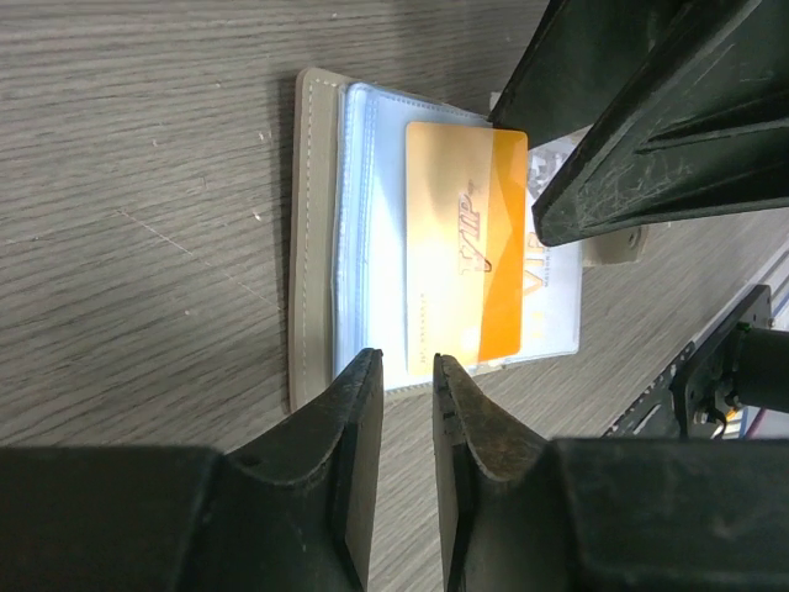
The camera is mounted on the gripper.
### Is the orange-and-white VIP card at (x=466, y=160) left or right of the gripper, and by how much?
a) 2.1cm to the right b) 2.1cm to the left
a) 2.1cm to the right

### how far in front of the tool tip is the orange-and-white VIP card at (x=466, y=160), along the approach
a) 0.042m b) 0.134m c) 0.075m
c) 0.075m

